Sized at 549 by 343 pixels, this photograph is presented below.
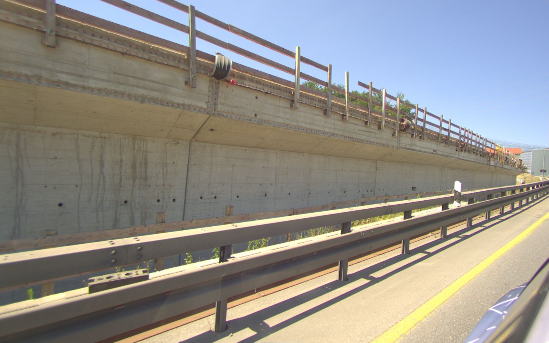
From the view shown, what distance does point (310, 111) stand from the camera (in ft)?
29.8

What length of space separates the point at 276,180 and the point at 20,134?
6.60 m

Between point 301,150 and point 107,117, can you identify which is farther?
point 301,150

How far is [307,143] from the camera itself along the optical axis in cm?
988

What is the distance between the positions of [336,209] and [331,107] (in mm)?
4354

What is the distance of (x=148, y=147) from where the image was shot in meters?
6.81

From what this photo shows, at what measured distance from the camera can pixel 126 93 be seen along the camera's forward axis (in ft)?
18.2

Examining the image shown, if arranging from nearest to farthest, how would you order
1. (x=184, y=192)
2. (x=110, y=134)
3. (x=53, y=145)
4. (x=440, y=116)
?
1. (x=53, y=145)
2. (x=110, y=134)
3. (x=184, y=192)
4. (x=440, y=116)

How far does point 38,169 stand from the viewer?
5.48 metres

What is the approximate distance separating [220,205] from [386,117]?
8.43 m

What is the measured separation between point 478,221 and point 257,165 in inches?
267

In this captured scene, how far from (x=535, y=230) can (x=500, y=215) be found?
284 cm

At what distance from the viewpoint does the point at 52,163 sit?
5.63 meters

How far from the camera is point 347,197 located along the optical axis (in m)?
12.5

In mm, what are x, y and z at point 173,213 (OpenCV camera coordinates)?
(-2503, 1110, 7269)

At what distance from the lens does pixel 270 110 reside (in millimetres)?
7952

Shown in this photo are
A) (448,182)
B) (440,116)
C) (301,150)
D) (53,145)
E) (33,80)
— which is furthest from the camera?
(448,182)

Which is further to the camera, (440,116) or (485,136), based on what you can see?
(485,136)

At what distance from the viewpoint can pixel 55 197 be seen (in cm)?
567

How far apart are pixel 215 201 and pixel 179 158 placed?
160cm

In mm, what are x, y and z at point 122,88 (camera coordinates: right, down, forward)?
(-2858, -1486, 5465)

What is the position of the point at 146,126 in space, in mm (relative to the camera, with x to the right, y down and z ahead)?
(-2832, -913, 6467)

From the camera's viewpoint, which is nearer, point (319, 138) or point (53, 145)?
point (53, 145)
